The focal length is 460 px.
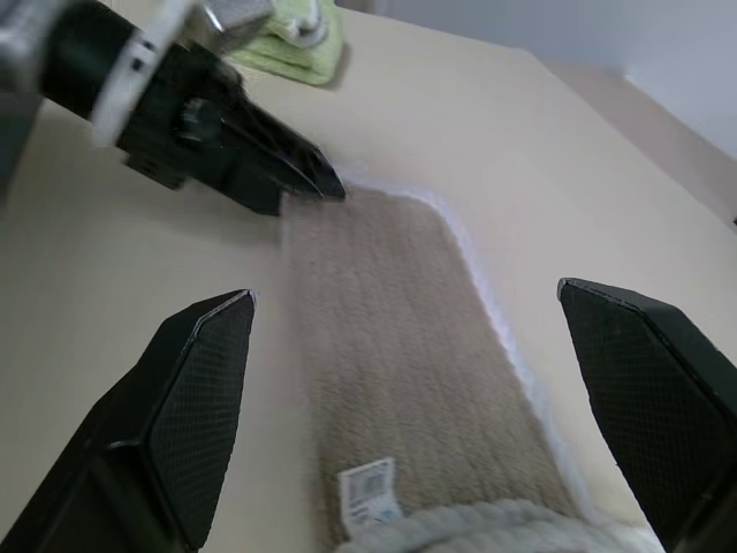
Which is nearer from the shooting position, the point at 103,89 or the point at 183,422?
the point at 183,422

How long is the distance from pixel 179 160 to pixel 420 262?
0.132m

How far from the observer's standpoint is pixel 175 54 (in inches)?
7.09

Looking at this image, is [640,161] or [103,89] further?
[640,161]

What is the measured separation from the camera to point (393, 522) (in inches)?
6.18

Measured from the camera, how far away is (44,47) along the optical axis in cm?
17.0

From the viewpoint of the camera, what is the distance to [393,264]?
245 millimetres

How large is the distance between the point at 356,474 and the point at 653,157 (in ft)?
1.661

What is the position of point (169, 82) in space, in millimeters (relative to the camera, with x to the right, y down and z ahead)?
(-78, -78, 182)

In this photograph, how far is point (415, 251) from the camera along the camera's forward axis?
0.256m

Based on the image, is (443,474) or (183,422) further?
(443,474)

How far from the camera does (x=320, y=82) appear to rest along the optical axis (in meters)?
0.390

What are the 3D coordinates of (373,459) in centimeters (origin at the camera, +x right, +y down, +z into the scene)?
(0.4, 6.9, 17.1)

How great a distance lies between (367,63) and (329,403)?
0.376m

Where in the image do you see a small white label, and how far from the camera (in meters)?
(369, 491), 0.163 meters

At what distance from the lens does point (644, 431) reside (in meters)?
0.072

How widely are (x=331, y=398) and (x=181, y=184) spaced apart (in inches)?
4.87

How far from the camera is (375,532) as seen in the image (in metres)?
0.154
